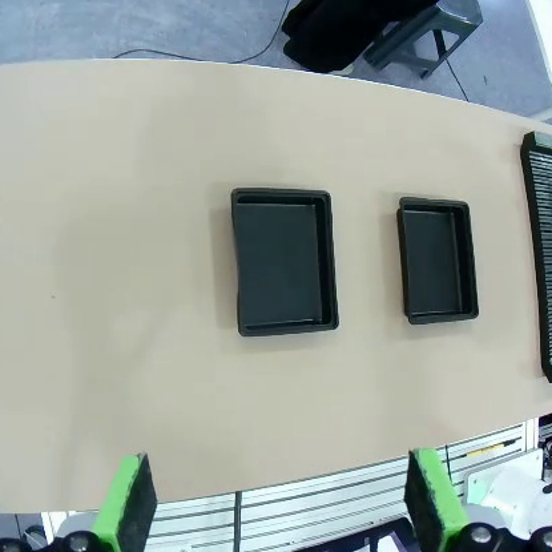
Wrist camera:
Would tapping the long black ribbed rack at (x=550, y=158) from the right move it closer to the middle of the image?
A) no B) yes
B)

A card covers exactly one half of the image, left or right. Which half must it be if the long black ribbed rack at (x=550, y=158) is hidden?
A) left B) right
B)

